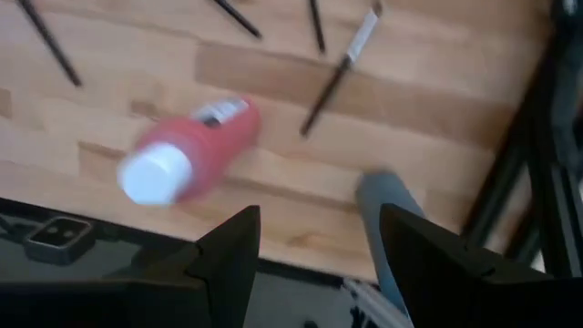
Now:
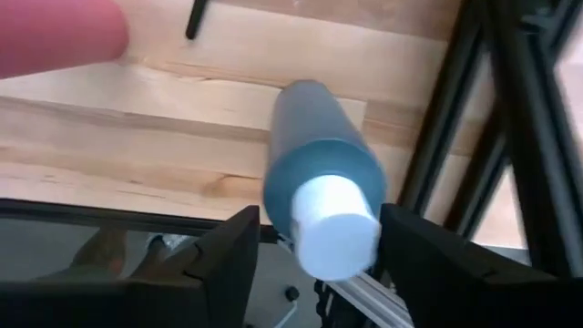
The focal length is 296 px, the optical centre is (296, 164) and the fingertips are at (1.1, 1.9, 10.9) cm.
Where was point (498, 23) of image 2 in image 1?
[538, 156]
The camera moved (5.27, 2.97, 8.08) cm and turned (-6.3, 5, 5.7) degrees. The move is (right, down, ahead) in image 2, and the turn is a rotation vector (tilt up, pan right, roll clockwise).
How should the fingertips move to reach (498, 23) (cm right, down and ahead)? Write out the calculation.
Match in image 1: (538, 156)
Lens distortion: small
Corrected for the turn = (538, 156) rotated by (6.3, -5, -5.7) degrees = (497, 103)
Shift in y = 103 - 23 = 80 px
Pixels from centre = 103 - 164 = -61 px
Depth = (focal length * move down - pixels from centre * move ahead) / shift = (296 * 2.97 - (-61) * 8.08) / 80 = (879.12 - (-492.88)) / 80 = 1372 / 80 = 17.1 cm
Right of the camera ~ 11.8 cm
Down from the camera ~ -8.3 cm
From the fingertips = (right, down, depth) - fingertips = (11.8, -8.3, 17.1) - (1.1, 1.9, 10.9) = (10.7, -10.2, 6.2) cm
Would closing now pinch that exact spot? no
